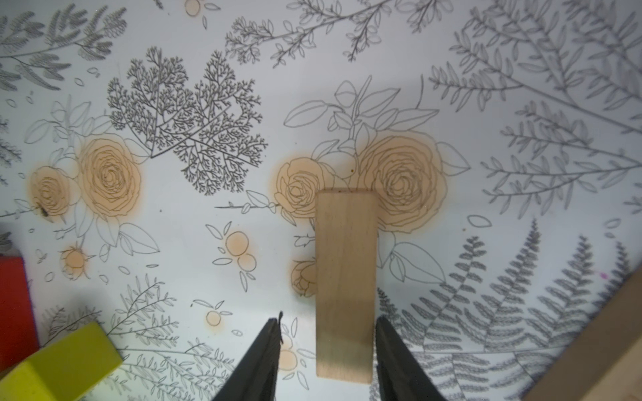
- How far should I advance the hand so its fingertips are level with the yellow block seen at (x=66, y=358)?
- 7 mm
- How far should I advance the hand so its fingertips are level with the plain tan rectangular wooden block seen at (x=345, y=271)?
- 7 mm
- So if I just push forward from here, do I pass within 10 mm of the plain tan rectangular wooden block seen at (x=345, y=271)?
- No
